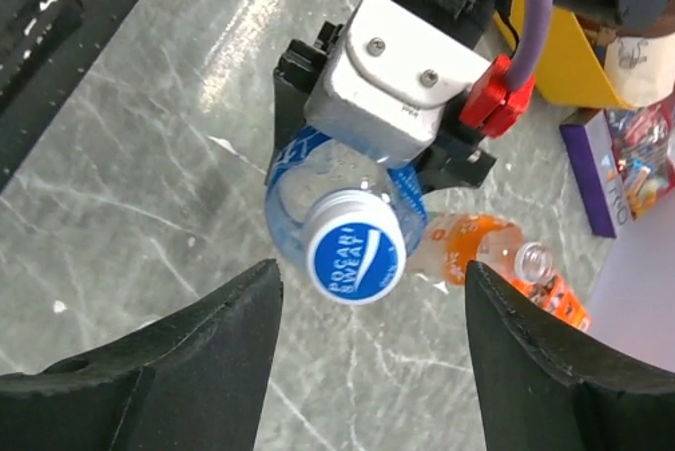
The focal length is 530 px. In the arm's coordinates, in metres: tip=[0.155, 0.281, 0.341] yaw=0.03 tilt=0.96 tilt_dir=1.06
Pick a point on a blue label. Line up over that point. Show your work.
Blue label: at (357, 261)
Going straight down, the gripper lands at: (360, 270)
Gap right in the image ~ -0.001 m
Gap up in the image ~ 0.002 m
Image right, in the arm's axes = (cos(yaw), sin(yaw)) = (cos(0.03), sin(0.03)) = (1.000, 0.030)
Image up, in the arm's axes = (-sin(yaw), cos(yaw)) = (-0.030, 1.000)
Move = gap right * image right + gap up * image up = -0.001 * (1.000, 0.030) + 0.002 * (-0.030, 1.000) = (-0.001, 0.002) m
Target = tip + move = (0.155, 0.281) + (-0.001, 0.002) = (0.154, 0.283) m
Length of the move = sqrt((-0.001)**2 + 0.002**2) = 0.002 m
Lined up already (within 0.02 m)? 0.002 < 0.02, so yes
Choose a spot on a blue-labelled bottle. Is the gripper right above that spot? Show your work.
Blue-labelled bottle: at (345, 214)
Going straight down, the gripper lands at: (360, 270)
Gap right in the image ~ -0.005 m
Gap up in the image ~ 0.016 m
Image right, in the arm's axes = (cos(yaw), sin(yaw)) = (cos(0.03), sin(0.03)) = (1.000, 0.030)
Image up, in the arm's axes = (-sin(yaw), cos(yaw)) = (-0.030, 1.000)
Move = gap right * image right + gap up * image up = -0.005 * (1.000, 0.030) + 0.016 * (-0.030, 1.000) = (-0.005, 0.016) m
Target = tip + move = (0.155, 0.281) + (-0.005, 0.016) = (0.150, 0.297) m
Length of the move = sqrt((-0.005)**2 + 0.016**2) = 0.017 m
Lined up (within 0.02 m)? 0.017 < 0.02, so yes
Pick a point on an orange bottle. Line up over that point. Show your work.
Orange bottle: at (457, 238)
Going straight down, the gripper lands at: (360, 270)
Gap right in the image ~ 0.198 m
Gap up in the image ~ -0.030 m (measured parallel to the ground, though from here the point appears above the landing spot)
Image right, in the arm's axes = (cos(yaw), sin(yaw)) = (cos(0.03), sin(0.03)) = (1.000, 0.030)
Image up, in the arm's axes = (-sin(yaw), cos(yaw)) = (-0.030, 1.000)
Move = gap right * image right + gap up * image up = 0.198 * (1.000, 0.030) + (-0.030) * (-0.030, 1.000) = (0.199, -0.024) m
Target = tip + move = (0.155, 0.281) + (0.199, -0.024) = (0.354, 0.257) m
Length of the move = sqrt(0.199**2 + (-0.024)**2) = 0.200 m
Lined up already (within 0.02 m)? 0.200 >= 0.02, so no
